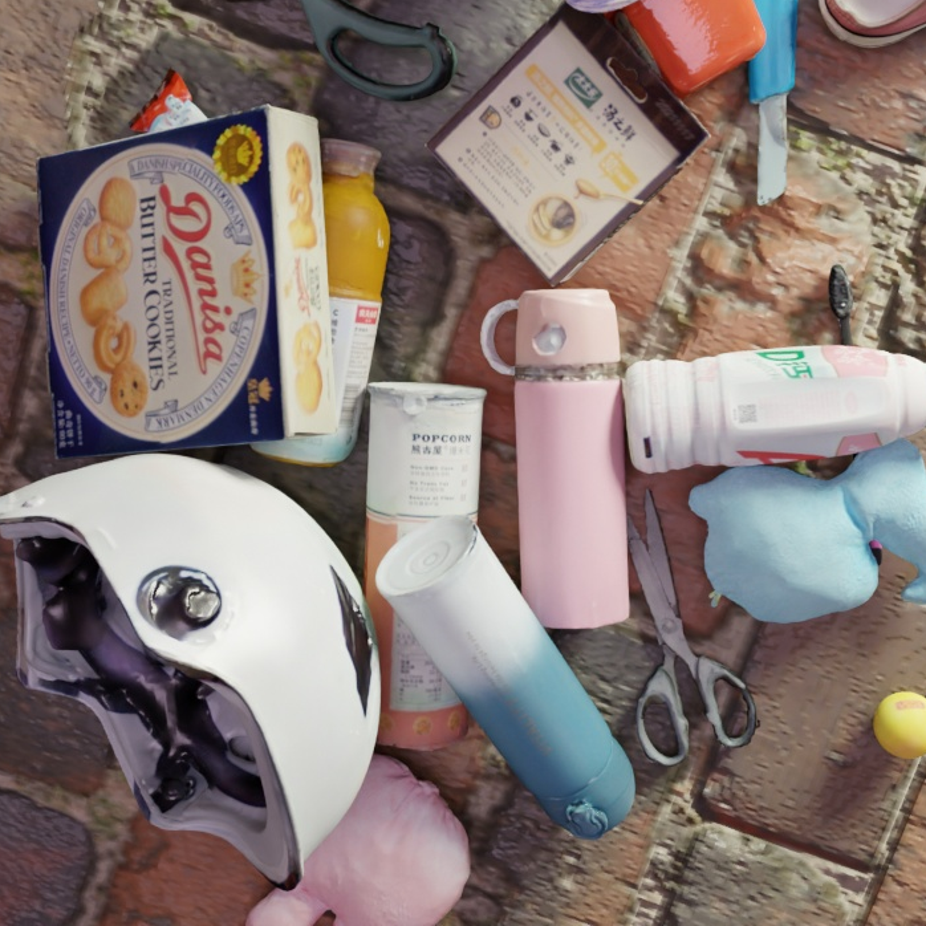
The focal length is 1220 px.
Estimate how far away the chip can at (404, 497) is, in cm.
73.6
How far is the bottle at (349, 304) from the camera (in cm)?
72.3
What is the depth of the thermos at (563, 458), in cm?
73.2
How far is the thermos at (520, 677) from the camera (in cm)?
70.6
